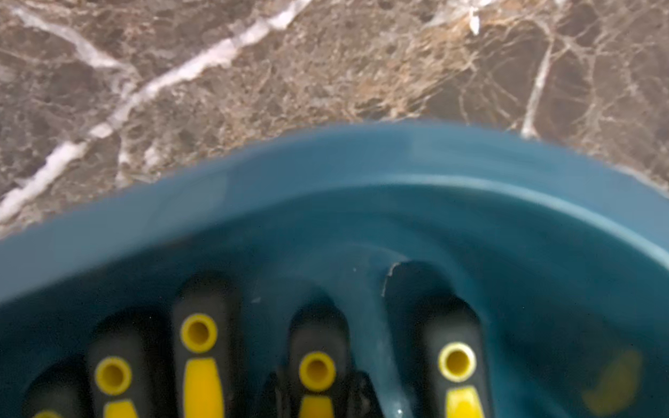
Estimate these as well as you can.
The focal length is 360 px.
> Compute the depth of the spot at <231, 376> in camera coordinates.
8.5 centimetres
> is the spot at <39, 109> further away than 6.3 centimetres from cam
Reply YES or NO.
YES
> Need depth of the spot at <514, 371> from the camera.
9.3 centimetres
> Where along the depth axis is the spot at <544, 17>, counting from the camera?
10.0 centimetres
> Could you estimate how far the spot at <305, 355> is from the camera?
8.2 centimetres
> What's the z-distance of the spot at <315, 90> from the camera?
9.8 centimetres
> I'd like to know the distance between the spot at <315, 90> and the spot at <39, 109>.
7.8 centimetres
